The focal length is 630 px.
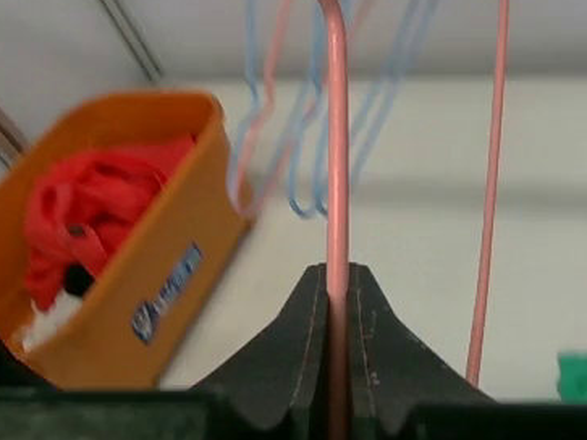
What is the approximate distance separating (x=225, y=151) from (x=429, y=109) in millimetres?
303

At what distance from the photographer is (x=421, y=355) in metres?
0.091

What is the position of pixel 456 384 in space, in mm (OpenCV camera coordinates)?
(21, 21, 80)

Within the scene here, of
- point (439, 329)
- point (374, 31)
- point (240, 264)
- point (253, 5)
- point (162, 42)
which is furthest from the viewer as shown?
point (162, 42)

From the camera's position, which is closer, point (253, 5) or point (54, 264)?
point (54, 264)

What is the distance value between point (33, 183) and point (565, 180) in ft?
2.145

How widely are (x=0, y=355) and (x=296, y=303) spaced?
1.427 ft

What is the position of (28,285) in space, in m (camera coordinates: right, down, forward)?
(-0.311, 0.077, 0.768)

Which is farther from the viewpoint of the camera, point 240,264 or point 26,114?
point 26,114

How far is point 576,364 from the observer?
0.541 m

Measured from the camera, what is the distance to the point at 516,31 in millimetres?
812

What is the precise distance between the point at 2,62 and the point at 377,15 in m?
0.562

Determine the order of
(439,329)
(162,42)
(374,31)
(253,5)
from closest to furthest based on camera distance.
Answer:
(439,329)
(374,31)
(253,5)
(162,42)

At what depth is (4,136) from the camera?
856 mm

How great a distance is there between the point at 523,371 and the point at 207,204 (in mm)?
378

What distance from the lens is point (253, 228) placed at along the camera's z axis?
32.64 inches

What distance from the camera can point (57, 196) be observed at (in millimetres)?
690

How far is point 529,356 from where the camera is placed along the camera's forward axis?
57.0cm

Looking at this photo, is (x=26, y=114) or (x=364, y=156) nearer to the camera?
(x=364, y=156)

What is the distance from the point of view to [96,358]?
617mm

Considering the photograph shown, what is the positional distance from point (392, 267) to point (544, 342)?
0.612 ft

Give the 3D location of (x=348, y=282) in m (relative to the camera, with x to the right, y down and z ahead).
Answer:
(0.011, 0.012, 0.126)

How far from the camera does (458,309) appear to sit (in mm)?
632
